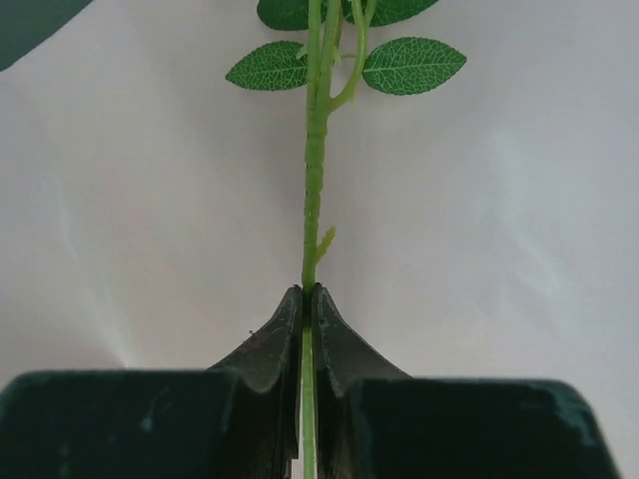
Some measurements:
What's the range from the camera to the point at (x=189, y=95) in cm? Just the number.
18.9

Compute the depth of the point at (x=140, y=273) in camera coordinates. [cm] Just the number.
21.0

Less than 8 cm from the camera: is that where the point at (x=376, y=70) is? Return a boolean.
false

When you look at this photo, can you tell me which of the two, the point at (x=110, y=317) or the point at (x=420, y=314), is positioned farther away from the camera that took it?
point at (x=110, y=317)

Q: distance between the point at (x=140, y=273) and the point at (x=110, y=317) in cm? Just the number.
3.3

